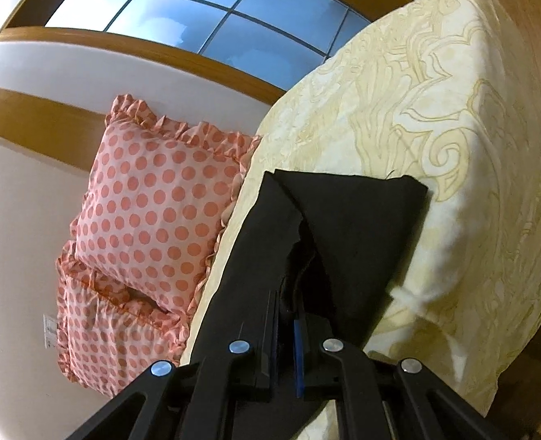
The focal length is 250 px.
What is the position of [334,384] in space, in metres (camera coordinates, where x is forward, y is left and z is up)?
(0.059, -0.018, -0.047)

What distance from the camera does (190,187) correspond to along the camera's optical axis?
45.8cm

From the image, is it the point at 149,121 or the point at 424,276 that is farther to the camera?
the point at 149,121

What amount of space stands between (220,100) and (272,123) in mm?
315

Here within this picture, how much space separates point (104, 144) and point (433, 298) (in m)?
0.620

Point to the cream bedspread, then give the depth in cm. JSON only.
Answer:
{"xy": [470, 138], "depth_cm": 7.0}

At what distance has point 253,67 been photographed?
924mm

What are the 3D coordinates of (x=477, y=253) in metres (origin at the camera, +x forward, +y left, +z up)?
(0.069, -0.075, -0.011)

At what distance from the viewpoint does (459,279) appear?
0.228 ft

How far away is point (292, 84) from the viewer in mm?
977

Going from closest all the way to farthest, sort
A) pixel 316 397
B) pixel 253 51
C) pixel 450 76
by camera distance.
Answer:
pixel 316 397
pixel 450 76
pixel 253 51

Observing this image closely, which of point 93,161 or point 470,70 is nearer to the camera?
point 470,70

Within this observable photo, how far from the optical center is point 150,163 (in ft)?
1.496

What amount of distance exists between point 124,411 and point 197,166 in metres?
0.457

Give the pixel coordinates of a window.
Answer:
(213, 19)

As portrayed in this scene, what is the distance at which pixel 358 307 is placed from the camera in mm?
92

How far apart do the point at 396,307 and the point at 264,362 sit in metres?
0.051

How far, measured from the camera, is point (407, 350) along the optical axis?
7.3cm

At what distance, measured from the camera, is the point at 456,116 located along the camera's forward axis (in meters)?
0.076

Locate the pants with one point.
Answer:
(352,228)
